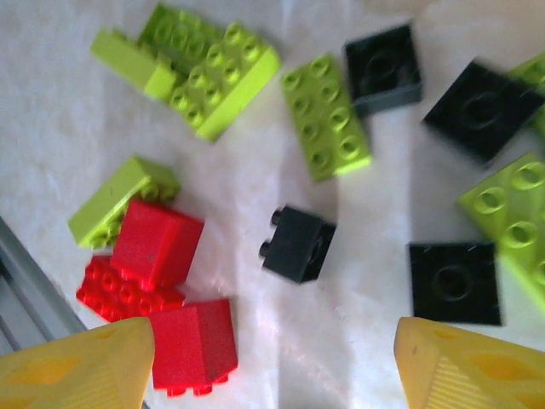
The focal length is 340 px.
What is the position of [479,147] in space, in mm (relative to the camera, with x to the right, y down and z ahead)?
(82, -24, 132)

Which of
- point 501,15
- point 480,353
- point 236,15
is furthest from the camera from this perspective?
point 236,15

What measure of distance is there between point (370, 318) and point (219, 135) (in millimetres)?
134

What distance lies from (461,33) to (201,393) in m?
0.215

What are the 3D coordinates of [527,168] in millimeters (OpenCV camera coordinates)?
(99, -15, 128)

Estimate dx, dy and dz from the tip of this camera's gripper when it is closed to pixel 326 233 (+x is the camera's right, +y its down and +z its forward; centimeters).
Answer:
(2.5, -2.3, 6.7)

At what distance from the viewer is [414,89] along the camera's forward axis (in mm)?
149

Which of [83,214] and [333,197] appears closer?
[333,197]

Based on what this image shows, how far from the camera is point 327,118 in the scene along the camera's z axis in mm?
171

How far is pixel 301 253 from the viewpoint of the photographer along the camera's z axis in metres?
0.146

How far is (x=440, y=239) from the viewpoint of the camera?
0.154 meters

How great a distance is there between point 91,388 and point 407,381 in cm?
7.5

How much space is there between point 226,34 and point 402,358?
181mm

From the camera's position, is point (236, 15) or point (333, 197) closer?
point (333, 197)

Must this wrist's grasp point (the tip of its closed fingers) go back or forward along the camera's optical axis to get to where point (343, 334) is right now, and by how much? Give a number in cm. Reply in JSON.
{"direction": "forward", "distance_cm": 7.2}

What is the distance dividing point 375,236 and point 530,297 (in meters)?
0.067

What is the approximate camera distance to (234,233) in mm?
195

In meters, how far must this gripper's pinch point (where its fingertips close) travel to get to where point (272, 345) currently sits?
0.092

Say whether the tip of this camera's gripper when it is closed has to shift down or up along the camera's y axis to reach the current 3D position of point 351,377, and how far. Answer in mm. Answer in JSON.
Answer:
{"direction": "down", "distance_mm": 46}

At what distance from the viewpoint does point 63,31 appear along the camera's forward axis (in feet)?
0.926

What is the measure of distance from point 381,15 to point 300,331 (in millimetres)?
173

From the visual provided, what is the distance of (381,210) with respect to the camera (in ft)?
0.544

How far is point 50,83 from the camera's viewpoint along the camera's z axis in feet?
0.917

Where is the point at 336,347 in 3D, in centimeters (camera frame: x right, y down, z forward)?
(3.2, 6.9, 16.5)

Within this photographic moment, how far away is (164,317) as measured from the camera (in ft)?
0.549

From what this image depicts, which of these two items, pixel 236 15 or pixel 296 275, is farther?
pixel 236 15

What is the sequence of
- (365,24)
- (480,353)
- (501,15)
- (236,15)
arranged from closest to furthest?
1. (480,353)
2. (501,15)
3. (365,24)
4. (236,15)
